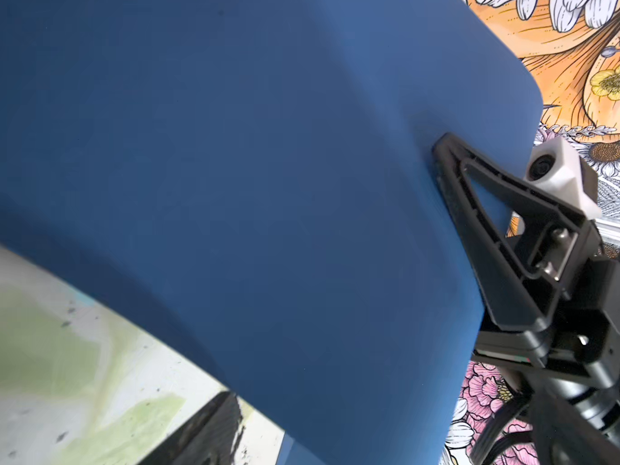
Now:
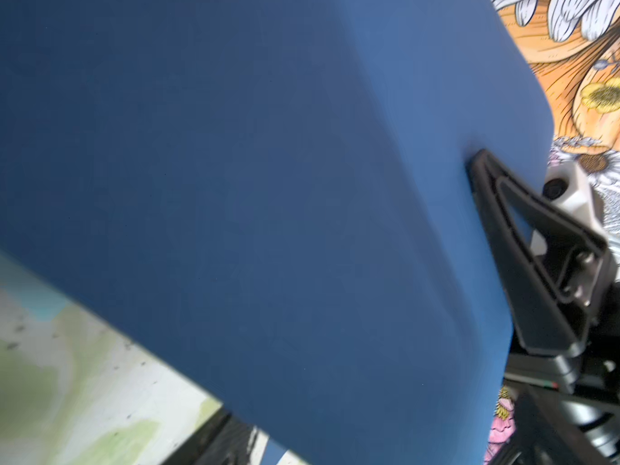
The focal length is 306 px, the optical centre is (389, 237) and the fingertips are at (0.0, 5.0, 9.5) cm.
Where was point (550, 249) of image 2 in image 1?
[528, 228]
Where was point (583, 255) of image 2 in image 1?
[557, 231]
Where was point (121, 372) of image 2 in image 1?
[150, 351]
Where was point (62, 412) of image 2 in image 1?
[104, 381]
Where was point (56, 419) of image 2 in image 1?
[100, 386]
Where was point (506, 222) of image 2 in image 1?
[471, 204]
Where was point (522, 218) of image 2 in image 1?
[497, 199]
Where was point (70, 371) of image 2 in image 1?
[109, 347]
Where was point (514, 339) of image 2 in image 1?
[486, 317]
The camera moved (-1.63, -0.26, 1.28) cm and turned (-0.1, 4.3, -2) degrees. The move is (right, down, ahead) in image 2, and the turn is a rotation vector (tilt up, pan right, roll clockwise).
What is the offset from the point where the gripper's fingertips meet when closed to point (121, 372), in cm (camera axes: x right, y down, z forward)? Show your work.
Match in image 1: (150, 351)
Lens distortion: small
With the camera's turn undone = (150, 351) rotated by (0.1, -4.3, 2) degrees = (107, 349)
Parallax in y = 349 - 372 = -23 px
Pixels from centre = 349 - 237 = 112 px
Depth = (focal length × move down - pixels from centre × move ahead) / parallax = (306 × (-0.26) - 112 × 1.28) / (-23) = (-79.56 - 143.36) / (-23) = -222.92 / (-23) = 9.7 cm
Right of the camera ≈ -8.5 cm
Down from the camera ≈ 4.0 cm
From the fingertips = (right, down, depth) - fingertips = (-8.5, 4.0, 9.7) - (0.0, 5.0, 9.5) = (-8.5, -1.0, 0.2) cm
Between the fingers? no
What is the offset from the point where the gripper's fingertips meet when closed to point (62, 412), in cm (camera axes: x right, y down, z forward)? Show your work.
Match in image 1: (104, 381)
Lens distortion: small
With the camera's turn undone = (104, 381) rotated by (0.1, -4.3, 2) degrees = (53, 380)
Parallax in y = 380 - 412 = -32 px
Pixels from centre = 380 - 237 = 143 px
Depth = (focal length × move down - pixels from centre × move ahead) / parallax = (306 × (-0.26) - 143 × 1.28) / (-32) = (-79.56 - 183.04) / (-32) = -262.6 / (-32) = 8.2 cm
Right of the camera ≈ -8.8 cm
Down from the camera ≈ 4.4 cm
From the fingertips = (right, down, depth) - fingertips = (-8.8, 4.4, 8.2) - (0.0, 5.0, 9.5) = (-8.8, -0.6, -1.3) cm
Between the fingers? no
